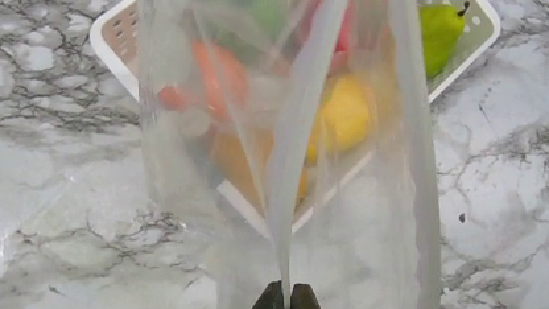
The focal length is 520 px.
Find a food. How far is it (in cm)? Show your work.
Pixel: (444, 21)
Endpoints: (443, 4), (449, 61)
Size in the image = √((449 - 443)² + (61 - 4)²) = 57 px
Physical size ≈ 5.3 cm
Depth = focal length · physical size / size in the image = 520 · 5.3 / 57 = 48.4 cm
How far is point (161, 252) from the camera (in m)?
0.448
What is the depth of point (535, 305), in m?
0.556
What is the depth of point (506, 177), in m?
0.556
